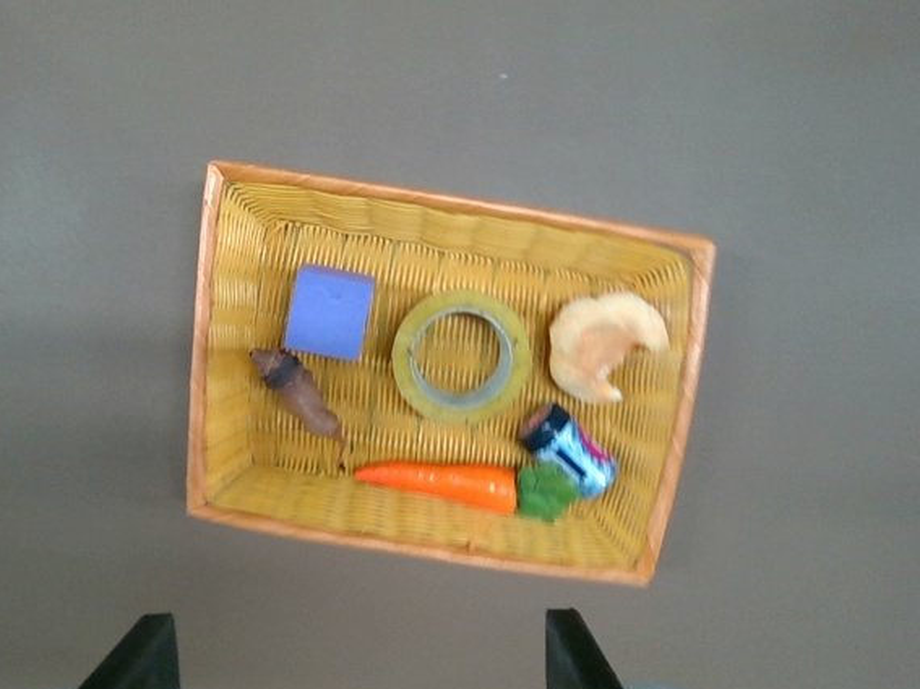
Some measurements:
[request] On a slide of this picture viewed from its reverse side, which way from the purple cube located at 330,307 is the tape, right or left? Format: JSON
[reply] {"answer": "left"}
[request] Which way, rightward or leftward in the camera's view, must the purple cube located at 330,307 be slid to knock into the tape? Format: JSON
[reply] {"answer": "rightward"}
